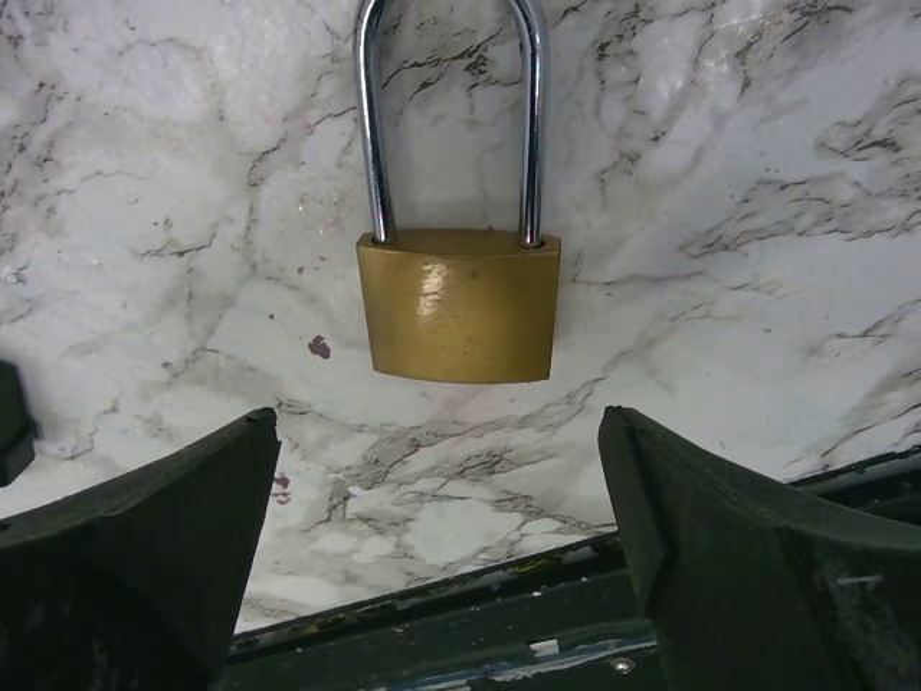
To put the silver shackle at (536, 25) at the brass padlock at (462, 298), which way in the frame must it move? Answer with up or down. Down
is the silver shackle at (536, 25) on the left or right of the robot's hand in this shot? Right
Is 0.99 inches of forward travel too little to carry the fingertips to the point where they line up with the silver shackle at (536, 25)? Yes
